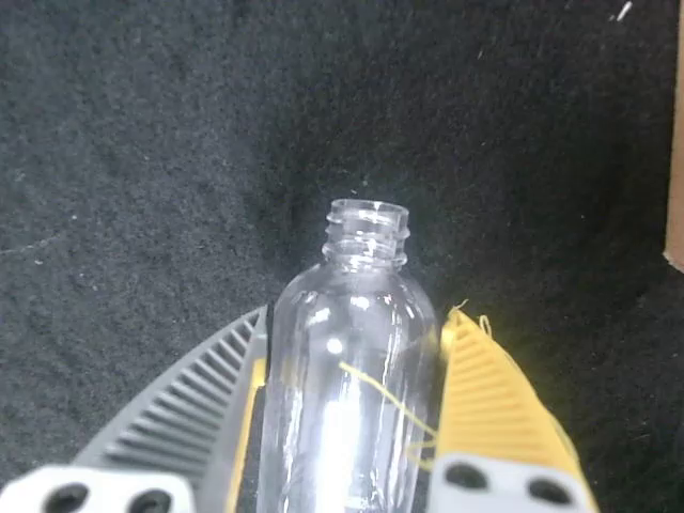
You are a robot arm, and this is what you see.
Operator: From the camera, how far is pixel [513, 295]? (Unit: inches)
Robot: 5.9 inches
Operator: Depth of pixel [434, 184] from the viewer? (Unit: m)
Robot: 0.136 metres
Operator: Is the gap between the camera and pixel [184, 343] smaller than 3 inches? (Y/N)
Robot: N
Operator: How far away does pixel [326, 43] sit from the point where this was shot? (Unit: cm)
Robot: 12.1 centimetres
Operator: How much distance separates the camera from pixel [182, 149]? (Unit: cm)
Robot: 13.1 centimetres
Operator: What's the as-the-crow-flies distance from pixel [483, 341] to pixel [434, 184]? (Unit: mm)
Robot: 46 millimetres
